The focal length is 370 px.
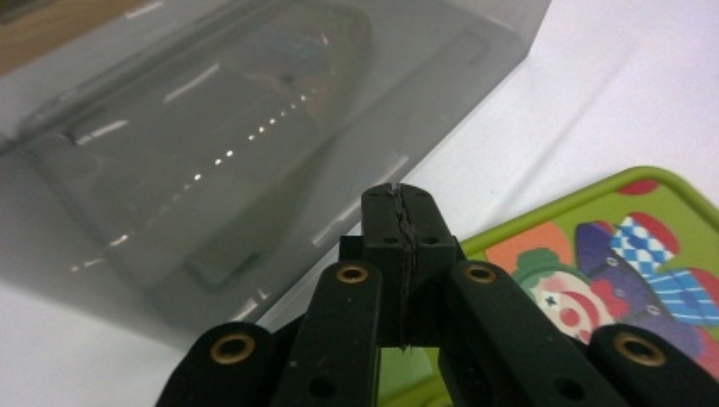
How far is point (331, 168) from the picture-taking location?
16.1cm

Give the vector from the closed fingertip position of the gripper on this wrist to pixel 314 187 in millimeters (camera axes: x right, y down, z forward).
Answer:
(-29, -15, 43)

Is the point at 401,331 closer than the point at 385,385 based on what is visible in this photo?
Yes

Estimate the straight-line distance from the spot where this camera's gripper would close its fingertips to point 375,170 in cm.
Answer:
5.1

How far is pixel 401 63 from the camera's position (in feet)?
0.65

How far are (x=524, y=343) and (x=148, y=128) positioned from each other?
18.6 centimetres

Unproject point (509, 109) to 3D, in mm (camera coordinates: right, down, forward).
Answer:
(73, -46, 178)

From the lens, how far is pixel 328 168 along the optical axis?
0.16 metres

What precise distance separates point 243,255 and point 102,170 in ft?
0.27

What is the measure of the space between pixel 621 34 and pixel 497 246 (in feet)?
0.55

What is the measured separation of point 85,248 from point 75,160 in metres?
0.05

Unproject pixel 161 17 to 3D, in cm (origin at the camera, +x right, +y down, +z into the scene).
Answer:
(-12.2, -11.5, 22.5)

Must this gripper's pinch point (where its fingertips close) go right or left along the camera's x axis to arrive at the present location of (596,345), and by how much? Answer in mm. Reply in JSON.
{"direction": "right", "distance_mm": 26}

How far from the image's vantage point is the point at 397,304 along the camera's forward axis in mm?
78

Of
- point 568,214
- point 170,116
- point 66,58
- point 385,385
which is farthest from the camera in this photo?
point 66,58

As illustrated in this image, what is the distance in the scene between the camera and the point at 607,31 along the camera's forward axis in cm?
20.9

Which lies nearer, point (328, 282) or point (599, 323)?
point (328, 282)

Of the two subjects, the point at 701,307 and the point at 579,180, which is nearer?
the point at 701,307

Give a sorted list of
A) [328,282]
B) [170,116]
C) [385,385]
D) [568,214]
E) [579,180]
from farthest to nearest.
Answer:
[170,116], [579,180], [568,214], [385,385], [328,282]

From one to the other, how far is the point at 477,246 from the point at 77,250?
153 millimetres

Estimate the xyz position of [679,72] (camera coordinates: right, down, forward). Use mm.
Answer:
(166, -69, 190)

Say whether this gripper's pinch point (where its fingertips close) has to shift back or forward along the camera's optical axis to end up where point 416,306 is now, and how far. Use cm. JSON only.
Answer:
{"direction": "back", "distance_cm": 3.5}

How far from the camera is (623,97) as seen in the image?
18.1 centimetres

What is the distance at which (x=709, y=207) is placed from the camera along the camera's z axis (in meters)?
0.14

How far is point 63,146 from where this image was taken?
0.17 metres

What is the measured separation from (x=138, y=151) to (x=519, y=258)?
169 mm

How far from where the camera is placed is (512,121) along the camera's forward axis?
174 mm
